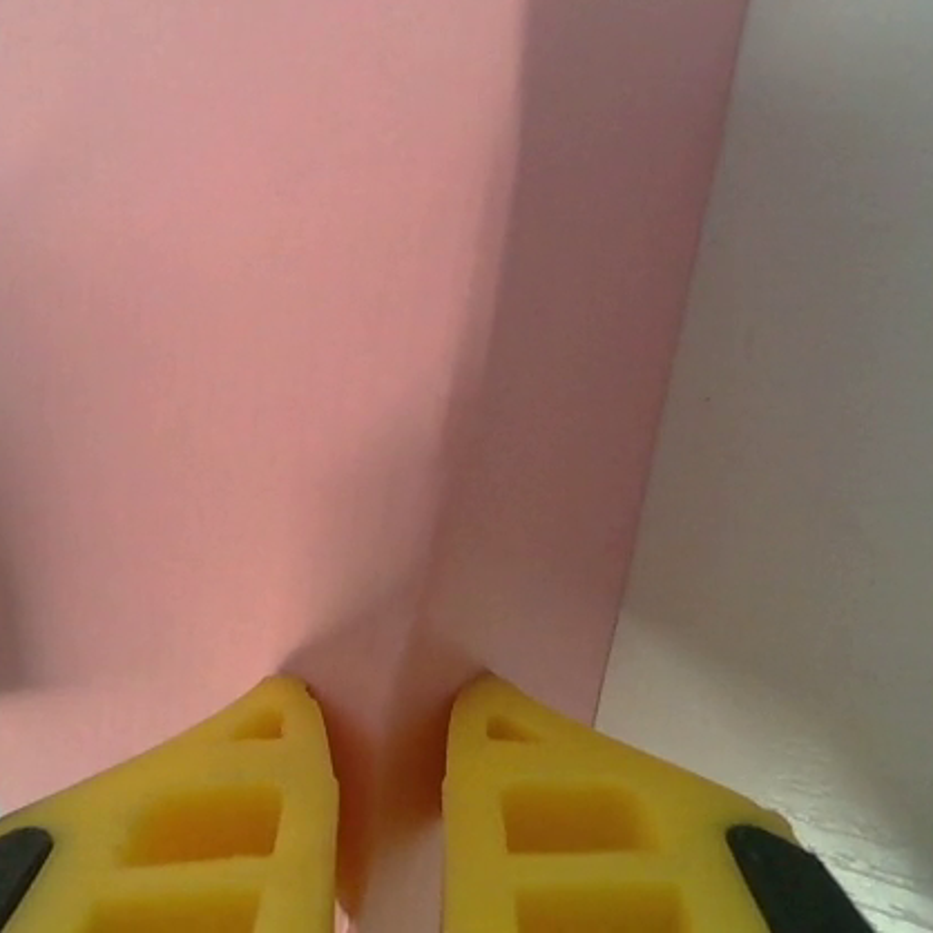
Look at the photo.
wrist image vertical delta from the gripper axis to the paper box @ 313,309	Up: 1.7 inches
the paper box @ 313,309 camera distance	3.3 inches
